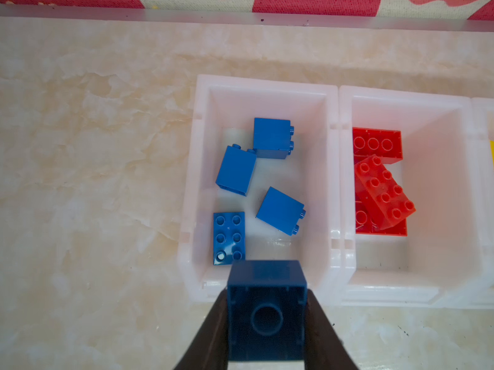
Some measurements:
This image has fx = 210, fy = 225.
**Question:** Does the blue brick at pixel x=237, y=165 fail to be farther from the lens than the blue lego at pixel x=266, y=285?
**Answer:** no

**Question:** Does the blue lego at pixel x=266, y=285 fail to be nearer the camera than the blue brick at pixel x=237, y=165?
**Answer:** no

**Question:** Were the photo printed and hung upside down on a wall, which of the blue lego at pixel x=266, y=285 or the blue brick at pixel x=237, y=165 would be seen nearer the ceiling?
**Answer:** the blue lego

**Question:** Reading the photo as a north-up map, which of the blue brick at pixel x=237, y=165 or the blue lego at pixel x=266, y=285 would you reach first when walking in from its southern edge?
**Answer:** the blue lego

